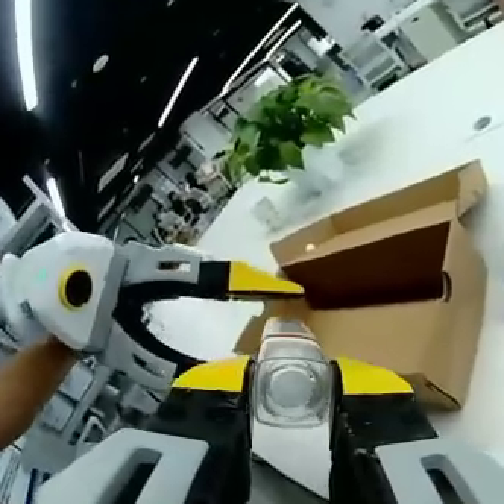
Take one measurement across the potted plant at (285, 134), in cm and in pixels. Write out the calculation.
Physical size ≈ 16.2 cm
Edges: (257, 104), (302, 152)
Size in the image = √((302 - 257)² + (152 - 104)²) = 66 px
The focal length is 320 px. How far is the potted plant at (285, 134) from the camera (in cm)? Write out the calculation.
Depth = focal length × physical size / size in the image = 320 × 16.2 / 66 = 78.5 cm
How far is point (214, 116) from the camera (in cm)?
565.0
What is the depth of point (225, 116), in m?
5.63
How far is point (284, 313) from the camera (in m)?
0.47
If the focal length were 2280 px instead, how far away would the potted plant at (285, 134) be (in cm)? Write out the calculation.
Depth = focal length × physical size / size in the image = 2280 × 16.2 / 66 = 559.6 cm
